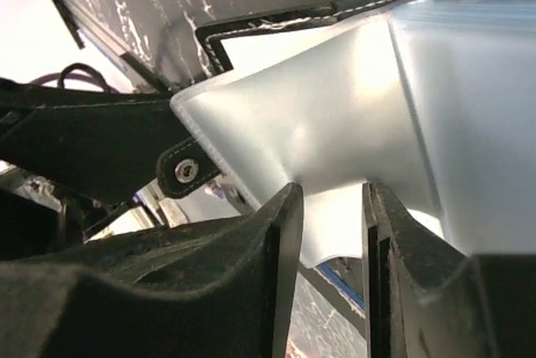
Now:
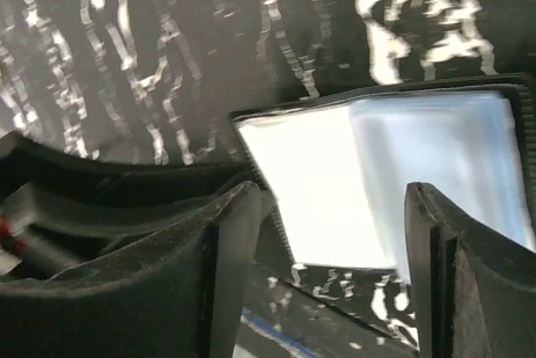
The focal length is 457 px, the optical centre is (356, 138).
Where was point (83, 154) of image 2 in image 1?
[137, 38]
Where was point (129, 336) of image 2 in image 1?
on the gripper
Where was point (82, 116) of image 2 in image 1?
out of view
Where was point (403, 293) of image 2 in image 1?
hidden
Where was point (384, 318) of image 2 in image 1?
hidden
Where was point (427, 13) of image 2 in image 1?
out of view
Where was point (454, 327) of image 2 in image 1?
on the gripper
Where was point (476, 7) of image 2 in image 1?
out of view
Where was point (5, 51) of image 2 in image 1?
out of view
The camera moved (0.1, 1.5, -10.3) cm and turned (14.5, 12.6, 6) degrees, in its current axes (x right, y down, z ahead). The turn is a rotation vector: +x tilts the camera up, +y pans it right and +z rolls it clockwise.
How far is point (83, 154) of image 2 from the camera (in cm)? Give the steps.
Match in image 1: (137, 38)
Lens distortion: small
With the camera's turn undone = (137, 38) rotated by (-14.5, -12.6, -6) degrees = (-3, 182)
Parallax in x = -3 - 83 = -86 px
Pixels from centre = -3 - 356 = -359 px
Depth = (focal length * move right - pixels from centre * move ahead) / parallax = (457 * 0.1 - (-359) * (-10.3)) / (-86) = (45.7 - 3697.7) / (-86) = -3652 / (-86) = 42.5 cm
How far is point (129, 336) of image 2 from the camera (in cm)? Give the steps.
Match in image 1: it moves with the camera, so can't triangulate
Estimated depth: about 6.3 cm
